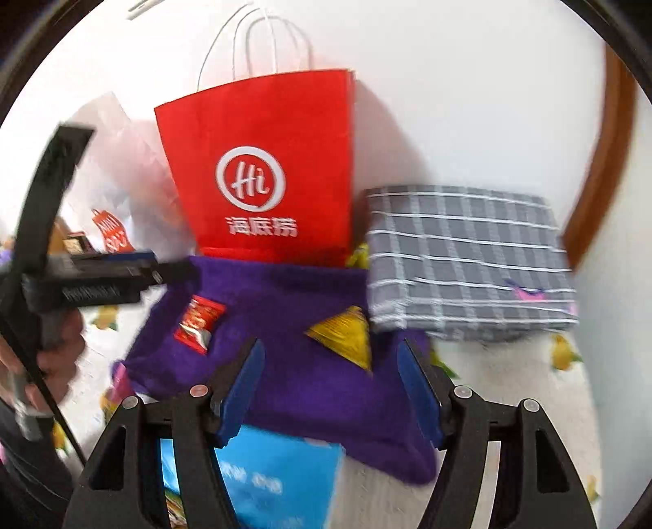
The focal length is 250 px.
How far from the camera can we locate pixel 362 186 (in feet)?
1.23

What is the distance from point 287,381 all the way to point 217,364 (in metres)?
0.09

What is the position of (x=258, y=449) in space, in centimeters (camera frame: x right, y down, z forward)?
(-5.4, 12.8, 15.0)

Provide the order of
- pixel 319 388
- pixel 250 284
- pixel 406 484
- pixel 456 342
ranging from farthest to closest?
1. pixel 250 284
2. pixel 456 342
3. pixel 319 388
4. pixel 406 484

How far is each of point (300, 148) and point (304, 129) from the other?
0.070 ft

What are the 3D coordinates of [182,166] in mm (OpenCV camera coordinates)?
(-181, -135, 246)

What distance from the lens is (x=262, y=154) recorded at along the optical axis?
23.5 centimetres

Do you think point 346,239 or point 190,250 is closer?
point 346,239

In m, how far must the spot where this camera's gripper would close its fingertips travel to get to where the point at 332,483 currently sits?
0.11

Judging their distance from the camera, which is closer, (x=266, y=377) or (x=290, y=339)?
(x=266, y=377)

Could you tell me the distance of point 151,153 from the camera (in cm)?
27.0

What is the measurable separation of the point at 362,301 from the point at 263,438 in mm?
198

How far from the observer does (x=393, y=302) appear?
0.848ft

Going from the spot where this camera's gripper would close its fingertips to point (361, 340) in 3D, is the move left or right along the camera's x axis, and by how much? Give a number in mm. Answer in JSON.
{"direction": "right", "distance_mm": 27}

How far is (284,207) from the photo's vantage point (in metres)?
0.28

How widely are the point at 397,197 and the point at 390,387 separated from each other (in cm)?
26.3

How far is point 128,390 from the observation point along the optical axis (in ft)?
0.57

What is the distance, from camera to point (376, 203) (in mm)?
353

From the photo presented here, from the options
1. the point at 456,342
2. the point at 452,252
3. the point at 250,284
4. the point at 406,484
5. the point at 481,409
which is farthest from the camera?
the point at 250,284

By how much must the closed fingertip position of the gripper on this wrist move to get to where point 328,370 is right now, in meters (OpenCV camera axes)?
(-0.004, 0.063, 0.126)

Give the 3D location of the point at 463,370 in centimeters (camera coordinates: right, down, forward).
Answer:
(15.3, 10.8, 24.8)

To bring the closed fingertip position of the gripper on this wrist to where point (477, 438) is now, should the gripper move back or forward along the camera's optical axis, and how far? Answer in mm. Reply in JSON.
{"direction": "back", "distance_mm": 82}

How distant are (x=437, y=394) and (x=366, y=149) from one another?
0.34 metres

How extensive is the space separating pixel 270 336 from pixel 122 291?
0.660ft

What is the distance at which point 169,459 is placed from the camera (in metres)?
0.13

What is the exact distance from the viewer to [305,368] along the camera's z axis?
258 mm

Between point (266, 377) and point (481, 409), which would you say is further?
point (266, 377)
